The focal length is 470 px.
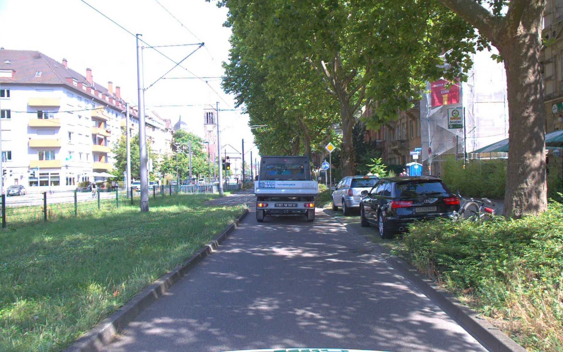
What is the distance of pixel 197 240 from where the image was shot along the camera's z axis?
1098 cm

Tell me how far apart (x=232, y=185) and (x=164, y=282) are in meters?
50.3

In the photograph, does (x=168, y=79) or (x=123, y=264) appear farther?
(x=168, y=79)

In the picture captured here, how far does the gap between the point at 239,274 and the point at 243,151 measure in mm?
63788

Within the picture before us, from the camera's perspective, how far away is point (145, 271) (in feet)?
21.8

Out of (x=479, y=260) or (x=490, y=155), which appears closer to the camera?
(x=479, y=260)

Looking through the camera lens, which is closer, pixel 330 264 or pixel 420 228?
pixel 420 228

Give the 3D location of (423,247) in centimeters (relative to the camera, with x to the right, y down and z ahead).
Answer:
(223, 115, 768)

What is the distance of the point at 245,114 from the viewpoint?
50.7 meters

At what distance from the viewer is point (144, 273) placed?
710cm

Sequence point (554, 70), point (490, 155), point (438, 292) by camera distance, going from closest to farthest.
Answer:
point (438, 292)
point (554, 70)
point (490, 155)

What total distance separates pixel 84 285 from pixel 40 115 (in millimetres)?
77230

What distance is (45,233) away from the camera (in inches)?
543

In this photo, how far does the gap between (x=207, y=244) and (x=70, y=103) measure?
7152 centimetres

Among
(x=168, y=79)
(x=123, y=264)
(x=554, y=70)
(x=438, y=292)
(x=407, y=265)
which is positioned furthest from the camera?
(x=554, y=70)

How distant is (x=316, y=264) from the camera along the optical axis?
339 inches

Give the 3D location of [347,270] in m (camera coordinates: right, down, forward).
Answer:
(1.04, 1.56, 7.98)

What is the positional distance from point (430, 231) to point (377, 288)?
189cm

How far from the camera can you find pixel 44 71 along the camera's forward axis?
72160 mm

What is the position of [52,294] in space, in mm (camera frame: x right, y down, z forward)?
(-3059, 1505, 6184)

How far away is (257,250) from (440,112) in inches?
1450

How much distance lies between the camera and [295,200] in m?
17.6

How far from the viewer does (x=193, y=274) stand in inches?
301
